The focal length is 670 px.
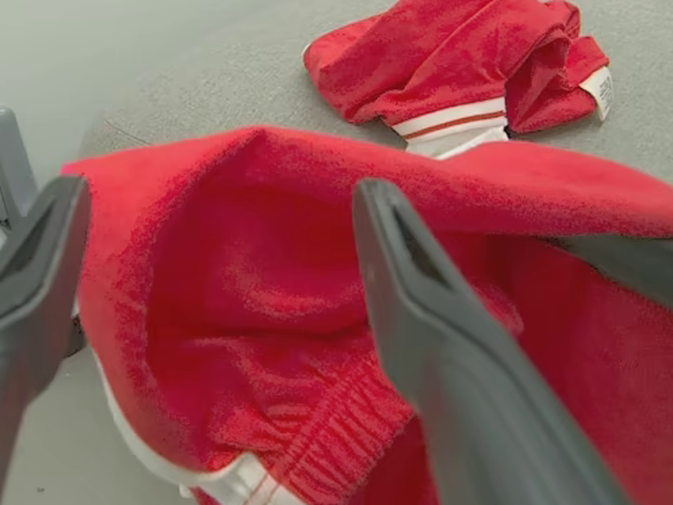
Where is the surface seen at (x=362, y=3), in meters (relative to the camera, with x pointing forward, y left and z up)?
(0.648, -0.028, 0.246)

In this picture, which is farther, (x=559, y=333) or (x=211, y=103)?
(x=211, y=103)

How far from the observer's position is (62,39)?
776 mm

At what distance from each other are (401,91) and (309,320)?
325mm

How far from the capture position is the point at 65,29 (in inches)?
30.44

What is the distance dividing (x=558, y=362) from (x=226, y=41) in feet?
1.638

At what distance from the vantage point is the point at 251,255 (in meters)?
0.141

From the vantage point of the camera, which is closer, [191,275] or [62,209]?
[62,209]

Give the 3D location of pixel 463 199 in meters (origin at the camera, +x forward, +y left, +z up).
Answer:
(0.136, -0.024, 0.011)

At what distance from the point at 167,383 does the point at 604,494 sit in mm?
92

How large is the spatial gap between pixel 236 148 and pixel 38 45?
0.757 m

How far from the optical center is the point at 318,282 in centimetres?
14.7

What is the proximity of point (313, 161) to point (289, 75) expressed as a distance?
0.433 meters

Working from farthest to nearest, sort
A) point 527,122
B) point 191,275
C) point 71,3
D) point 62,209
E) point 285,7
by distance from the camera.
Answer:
point 71,3 > point 285,7 > point 527,122 > point 191,275 > point 62,209

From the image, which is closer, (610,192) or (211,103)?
(610,192)

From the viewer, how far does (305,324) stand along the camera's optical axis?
14.8cm

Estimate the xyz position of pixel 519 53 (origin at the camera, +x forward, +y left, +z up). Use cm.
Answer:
(40.7, -10.7, 11.8)

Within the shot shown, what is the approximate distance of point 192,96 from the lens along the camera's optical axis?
20.85 inches

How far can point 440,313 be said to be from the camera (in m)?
0.080

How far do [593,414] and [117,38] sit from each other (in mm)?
829

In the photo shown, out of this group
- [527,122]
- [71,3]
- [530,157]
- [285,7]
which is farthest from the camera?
[71,3]

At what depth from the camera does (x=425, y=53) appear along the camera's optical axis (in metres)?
0.425

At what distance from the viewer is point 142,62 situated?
2.979 ft
